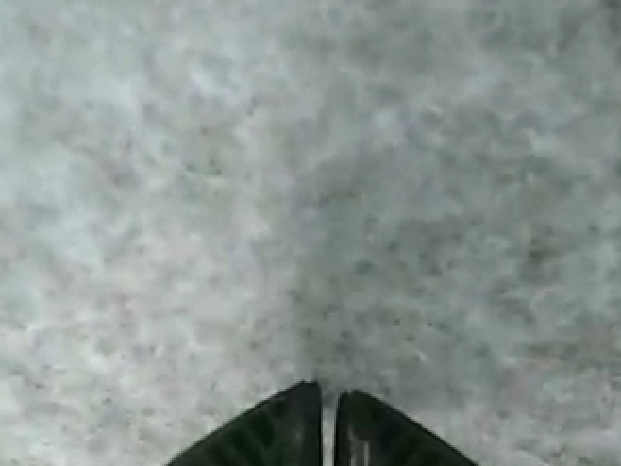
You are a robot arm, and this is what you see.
What's the z-distance of the point at <533, 446> from the camera? Answer in centimeters. Answer in JSON.

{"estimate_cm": 12.1}

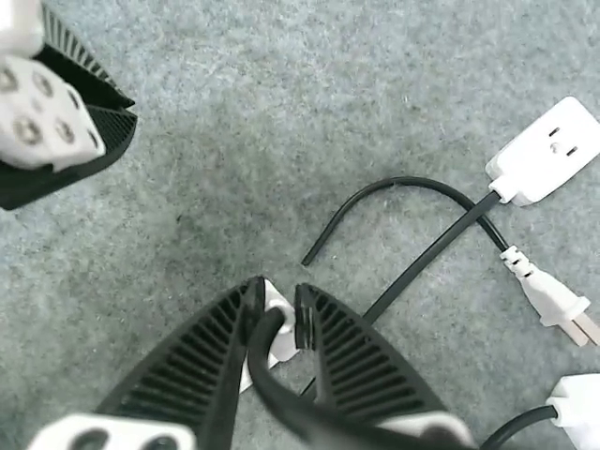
What's the z-distance of the point at <382, 123> from the camera? Answer in centimeters. Answer in JSON.

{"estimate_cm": 21.2}

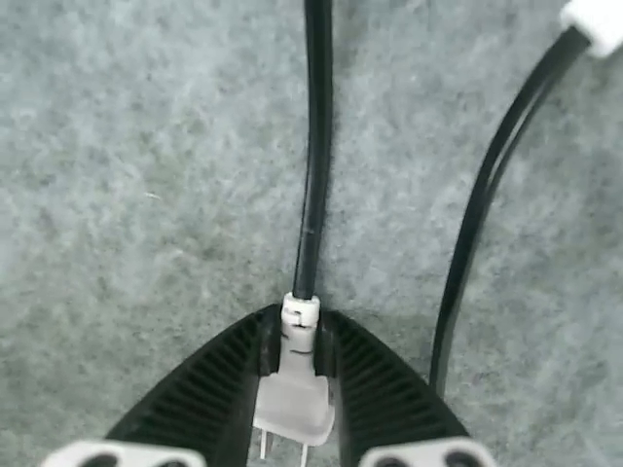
What's the z-distance of the point at <370, 158> from the camera? Answer in centimeters. Answer in JSON.

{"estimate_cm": 10.2}

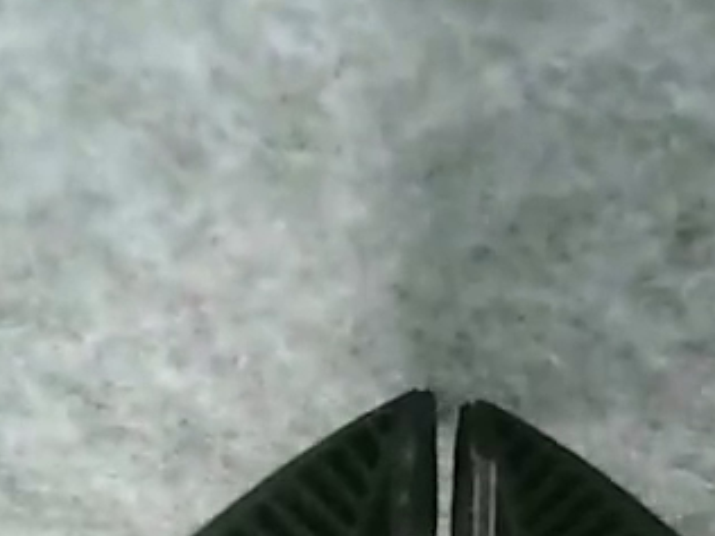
What's the z-distance of the point at <238, 342> from the camera? Answer in centimeters. Answer in JSON.

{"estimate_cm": 12.3}

